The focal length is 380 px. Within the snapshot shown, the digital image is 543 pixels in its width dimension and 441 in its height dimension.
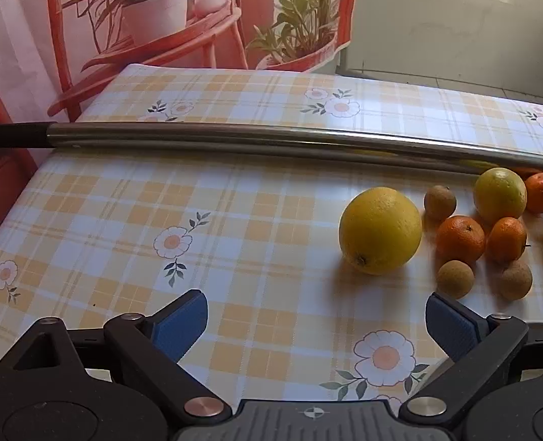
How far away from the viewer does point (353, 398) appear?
205 millimetres

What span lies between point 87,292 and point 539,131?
1.623ft

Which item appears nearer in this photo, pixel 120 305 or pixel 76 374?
pixel 76 374

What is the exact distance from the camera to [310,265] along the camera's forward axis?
0.887ft

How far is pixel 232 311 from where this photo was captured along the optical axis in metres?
0.25

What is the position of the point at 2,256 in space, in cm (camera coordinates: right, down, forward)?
(-25.6, 3.6, 29.1)

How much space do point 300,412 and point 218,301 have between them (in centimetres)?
20.2

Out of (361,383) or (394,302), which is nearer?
(361,383)

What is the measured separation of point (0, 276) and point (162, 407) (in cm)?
30.7

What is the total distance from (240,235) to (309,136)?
4.22 inches

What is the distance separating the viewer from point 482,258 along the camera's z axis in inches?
10.20

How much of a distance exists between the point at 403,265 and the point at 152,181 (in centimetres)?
23.0

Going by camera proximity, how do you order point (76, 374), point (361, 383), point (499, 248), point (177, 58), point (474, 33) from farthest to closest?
point (474, 33) > point (177, 58) > point (499, 248) > point (361, 383) > point (76, 374)

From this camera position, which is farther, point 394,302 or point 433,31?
point 433,31

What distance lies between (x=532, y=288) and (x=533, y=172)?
0.12 metres

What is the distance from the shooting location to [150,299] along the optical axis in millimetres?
260

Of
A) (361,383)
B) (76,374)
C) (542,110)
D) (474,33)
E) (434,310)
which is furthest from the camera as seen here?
(474,33)

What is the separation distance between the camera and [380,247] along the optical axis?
0.741ft

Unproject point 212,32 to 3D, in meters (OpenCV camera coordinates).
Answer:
(-0.129, -0.383, 0.703)

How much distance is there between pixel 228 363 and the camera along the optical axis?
0.23m

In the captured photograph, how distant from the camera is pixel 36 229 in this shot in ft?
1.02

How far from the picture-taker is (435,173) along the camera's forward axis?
319 mm

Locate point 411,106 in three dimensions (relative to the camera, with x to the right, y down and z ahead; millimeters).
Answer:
(156, -129, 394)
